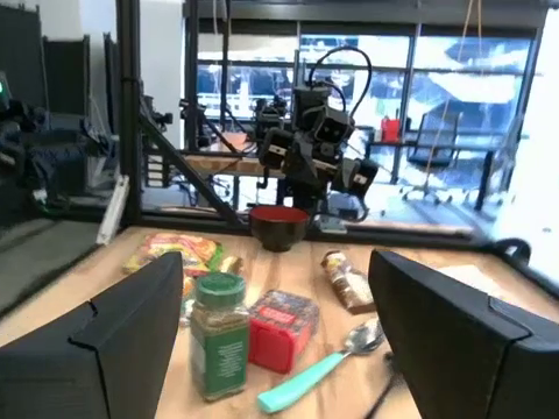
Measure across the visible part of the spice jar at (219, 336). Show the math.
Actual size: about 4.9 cm
Edges: (191, 335), (247, 337)
Apparent size = sqrt((247 - 191)^2 + (337 - 335)^2) = 56 px
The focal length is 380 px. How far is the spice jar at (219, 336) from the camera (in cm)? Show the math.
Distance from the camera = focal length * actual size / apparent size = 380 * 4.9 / 56 = 33.3 cm
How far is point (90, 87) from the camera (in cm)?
308.1
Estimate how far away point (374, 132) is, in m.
4.608
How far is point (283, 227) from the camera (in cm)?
67.3
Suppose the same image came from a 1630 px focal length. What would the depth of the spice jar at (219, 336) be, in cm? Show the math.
Distance from the camera = focal length * actual size / apparent size = 1630 * 4.9 / 56 = 142.6 cm
